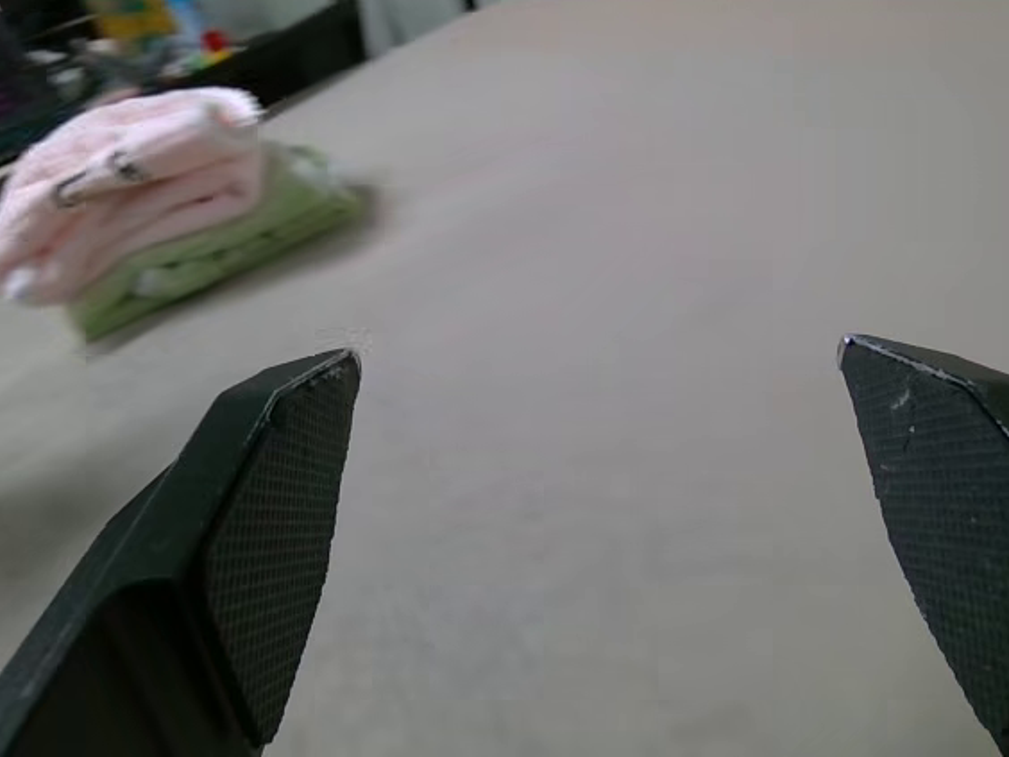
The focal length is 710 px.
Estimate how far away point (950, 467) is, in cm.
7.7
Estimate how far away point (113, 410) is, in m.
0.33
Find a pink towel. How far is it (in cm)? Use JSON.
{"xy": [136, 174], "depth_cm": 37.6}
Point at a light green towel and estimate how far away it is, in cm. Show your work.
Location: (303, 203)
Opposite edges: (80, 295), (329, 173)
Size in pixels = √((329 - 80)² + (295 - 173)²) = 277 px
Actual size ≈ 15.6 cm
Distance from the camera = focal length · actual size / size in pixels = 710 · 15.6 / 277 = 40.0 cm
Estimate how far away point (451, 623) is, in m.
0.18
